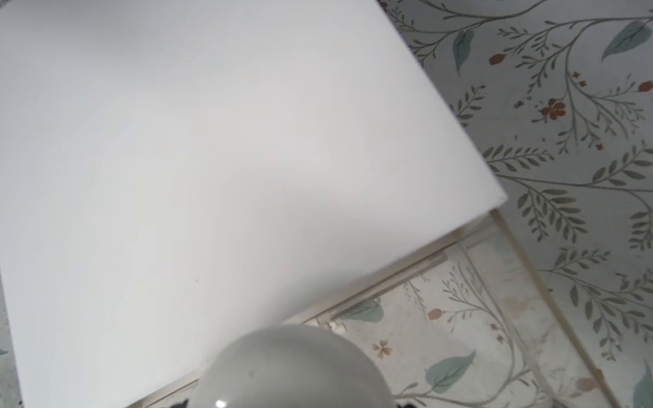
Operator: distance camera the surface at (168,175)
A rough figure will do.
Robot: 117 mm
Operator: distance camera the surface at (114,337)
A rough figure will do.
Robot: 106 mm
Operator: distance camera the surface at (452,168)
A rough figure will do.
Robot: 103 mm
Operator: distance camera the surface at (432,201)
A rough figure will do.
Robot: 102 mm
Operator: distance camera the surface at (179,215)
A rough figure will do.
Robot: 113 mm
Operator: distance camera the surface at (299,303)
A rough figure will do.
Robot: 101 mm
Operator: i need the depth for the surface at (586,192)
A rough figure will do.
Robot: 234 mm
